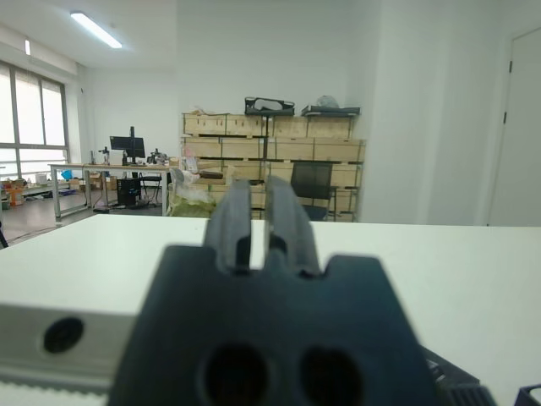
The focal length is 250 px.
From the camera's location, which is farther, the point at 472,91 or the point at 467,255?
the point at 472,91

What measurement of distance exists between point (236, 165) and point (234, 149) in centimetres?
20.0

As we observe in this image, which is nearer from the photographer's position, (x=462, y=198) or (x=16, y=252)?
(x=16, y=252)

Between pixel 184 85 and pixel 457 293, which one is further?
pixel 184 85

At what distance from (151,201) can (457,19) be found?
4.642 metres

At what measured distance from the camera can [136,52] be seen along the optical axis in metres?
4.124

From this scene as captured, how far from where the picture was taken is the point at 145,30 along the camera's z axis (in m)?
3.619

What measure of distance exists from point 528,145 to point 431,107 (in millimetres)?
866

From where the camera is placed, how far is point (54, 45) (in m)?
4.015

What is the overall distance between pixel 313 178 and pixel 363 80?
122.7cm

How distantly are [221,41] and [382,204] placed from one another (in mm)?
2790

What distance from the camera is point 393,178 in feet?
8.800

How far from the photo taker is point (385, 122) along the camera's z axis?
8.544 ft

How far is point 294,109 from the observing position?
3.012 meters

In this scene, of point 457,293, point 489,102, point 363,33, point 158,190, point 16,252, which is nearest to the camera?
point 457,293

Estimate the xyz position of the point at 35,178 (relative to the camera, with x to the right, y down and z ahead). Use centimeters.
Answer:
(-401.9, -47.7, 443.7)

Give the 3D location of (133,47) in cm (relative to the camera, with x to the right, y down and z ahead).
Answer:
(-202.7, -256.5, 405.1)

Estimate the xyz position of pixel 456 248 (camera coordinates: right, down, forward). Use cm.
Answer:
(41.6, 9.2, 51.7)

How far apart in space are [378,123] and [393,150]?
0.337 m

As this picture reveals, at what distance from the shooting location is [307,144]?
296.6cm

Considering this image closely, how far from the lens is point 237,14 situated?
308.1 centimetres

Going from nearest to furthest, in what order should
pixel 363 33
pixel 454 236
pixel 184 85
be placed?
pixel 454 236 < pixel 363 33 < pixel 184 85

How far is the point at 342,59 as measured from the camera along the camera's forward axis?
10.080 ft
